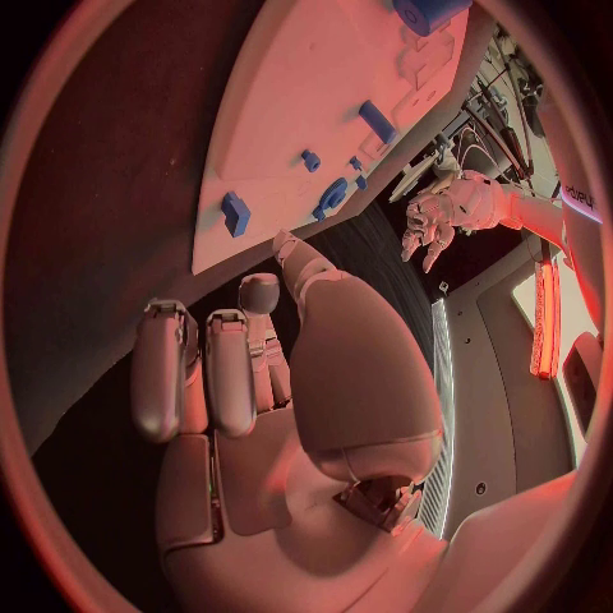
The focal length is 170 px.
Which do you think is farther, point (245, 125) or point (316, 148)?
point (316, 148)

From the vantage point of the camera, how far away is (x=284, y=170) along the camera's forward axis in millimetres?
138

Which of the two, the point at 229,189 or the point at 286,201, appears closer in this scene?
the point at 229,189

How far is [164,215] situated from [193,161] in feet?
0.13

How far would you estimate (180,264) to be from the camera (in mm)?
154

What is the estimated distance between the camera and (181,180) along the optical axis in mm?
88

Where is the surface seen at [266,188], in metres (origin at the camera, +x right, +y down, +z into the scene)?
(-0.036, -0.097, 0.158)

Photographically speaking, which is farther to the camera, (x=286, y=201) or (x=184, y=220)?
(x=286, y=201)

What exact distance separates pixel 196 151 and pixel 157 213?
0.147ft

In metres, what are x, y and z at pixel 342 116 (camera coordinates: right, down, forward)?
(0.038, -0.140, 0.120)

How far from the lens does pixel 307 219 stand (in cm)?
32.4

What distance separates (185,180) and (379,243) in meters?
2.08

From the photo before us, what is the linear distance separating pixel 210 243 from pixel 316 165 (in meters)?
0.12

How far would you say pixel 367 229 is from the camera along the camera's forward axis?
1.73 meters

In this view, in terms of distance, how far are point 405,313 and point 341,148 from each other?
1.94 m

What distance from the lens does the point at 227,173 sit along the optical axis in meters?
0.09

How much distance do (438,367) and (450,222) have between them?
216.2 cm

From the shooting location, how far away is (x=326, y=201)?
0.912 feet

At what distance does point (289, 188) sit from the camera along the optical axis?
0.19 meters

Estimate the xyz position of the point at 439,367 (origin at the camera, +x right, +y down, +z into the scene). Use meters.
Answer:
(1.739, 0.609, 1.709)

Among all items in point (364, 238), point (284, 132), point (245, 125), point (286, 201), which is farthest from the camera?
point (364, 238)

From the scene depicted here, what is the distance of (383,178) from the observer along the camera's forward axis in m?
0.49

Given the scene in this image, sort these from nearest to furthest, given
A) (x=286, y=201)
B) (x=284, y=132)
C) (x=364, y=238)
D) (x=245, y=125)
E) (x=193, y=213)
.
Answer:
(x=245, y=125), (x=284, y=132), (x=193, y=213), (x=286, y=201), (x=364, y=238)
